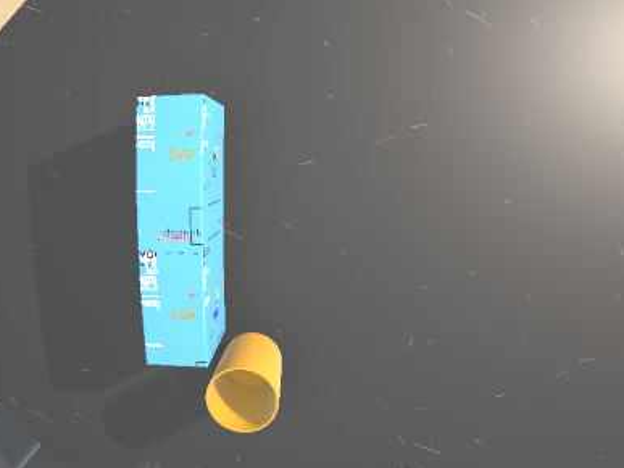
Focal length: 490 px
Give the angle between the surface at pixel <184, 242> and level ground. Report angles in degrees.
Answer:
about 0 deg
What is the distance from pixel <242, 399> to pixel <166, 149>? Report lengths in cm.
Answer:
about 18 cm
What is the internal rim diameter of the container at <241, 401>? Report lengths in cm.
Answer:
about 4 cm
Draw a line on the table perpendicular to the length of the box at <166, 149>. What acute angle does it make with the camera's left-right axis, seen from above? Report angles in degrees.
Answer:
about 3 deg
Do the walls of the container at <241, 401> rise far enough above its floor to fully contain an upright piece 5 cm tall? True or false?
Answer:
true
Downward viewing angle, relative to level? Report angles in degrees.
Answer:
about 82 deg
